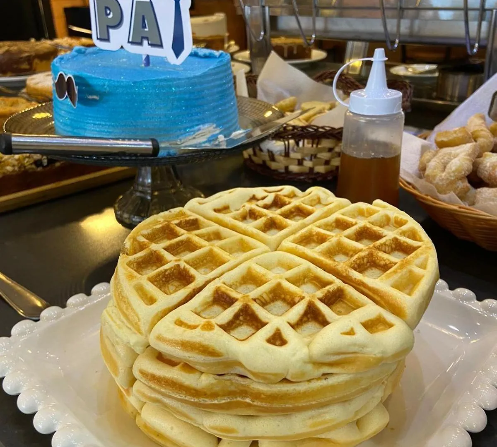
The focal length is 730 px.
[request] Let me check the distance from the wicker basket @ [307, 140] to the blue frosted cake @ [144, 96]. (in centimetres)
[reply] 21.5 cm.
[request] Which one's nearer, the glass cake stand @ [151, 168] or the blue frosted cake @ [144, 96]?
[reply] The blue frosted cake.
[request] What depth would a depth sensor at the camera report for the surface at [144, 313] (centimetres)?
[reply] 53.4 cm.
